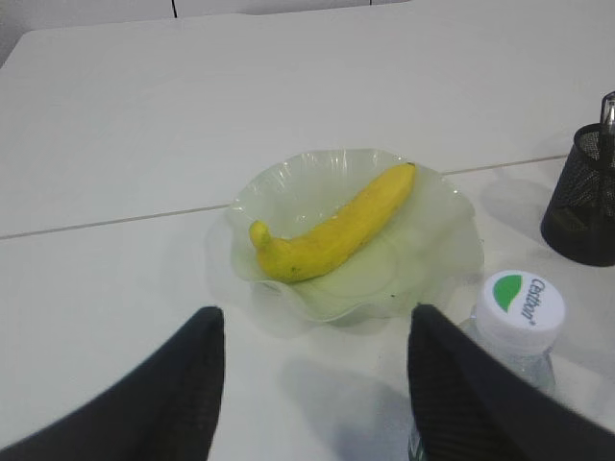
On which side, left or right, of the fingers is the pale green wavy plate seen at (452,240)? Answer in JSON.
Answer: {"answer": "right"}
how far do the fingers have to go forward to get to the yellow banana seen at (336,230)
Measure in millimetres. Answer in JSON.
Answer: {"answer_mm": 290}
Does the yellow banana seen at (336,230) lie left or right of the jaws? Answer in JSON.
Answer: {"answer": "right"}
